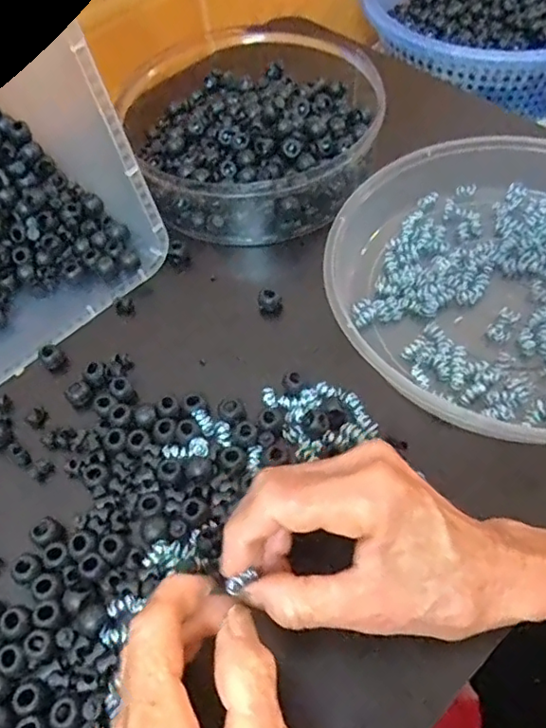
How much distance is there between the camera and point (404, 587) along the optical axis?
0.753 feet

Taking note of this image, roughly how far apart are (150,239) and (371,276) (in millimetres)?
157

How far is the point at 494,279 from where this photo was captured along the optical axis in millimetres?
382

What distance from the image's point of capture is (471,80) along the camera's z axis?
57.2 cm

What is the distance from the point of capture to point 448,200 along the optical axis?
1.396 feet

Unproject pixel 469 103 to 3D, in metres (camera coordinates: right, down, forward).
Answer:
(0.169, -0.223, 0.497)

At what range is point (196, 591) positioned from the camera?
0.24 metres

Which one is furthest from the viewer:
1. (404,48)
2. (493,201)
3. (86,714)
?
(404,48)

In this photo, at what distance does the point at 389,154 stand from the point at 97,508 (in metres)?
0.43

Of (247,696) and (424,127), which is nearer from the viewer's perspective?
(247,696)

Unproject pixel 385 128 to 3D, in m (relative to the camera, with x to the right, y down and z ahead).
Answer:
(0.106, -0.223, 0.548)

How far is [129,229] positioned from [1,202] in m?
0.09

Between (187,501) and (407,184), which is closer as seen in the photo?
(187,501)

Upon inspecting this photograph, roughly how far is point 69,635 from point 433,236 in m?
0.33

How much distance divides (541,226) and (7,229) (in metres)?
0.37

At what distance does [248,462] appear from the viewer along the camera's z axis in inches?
12.68

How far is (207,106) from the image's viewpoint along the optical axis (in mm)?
476

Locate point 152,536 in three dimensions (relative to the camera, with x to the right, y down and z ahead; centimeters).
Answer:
(-6.3, 9.0, 30.1)

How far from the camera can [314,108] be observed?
1.460ft

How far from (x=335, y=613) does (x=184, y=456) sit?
127 millimetres

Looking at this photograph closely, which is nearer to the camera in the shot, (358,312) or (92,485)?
(92,485)

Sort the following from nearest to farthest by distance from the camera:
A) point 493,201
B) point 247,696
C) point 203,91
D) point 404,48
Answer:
point 247,696, point 493,201, point 203,91, point 404,48

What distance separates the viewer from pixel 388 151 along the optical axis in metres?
0.56
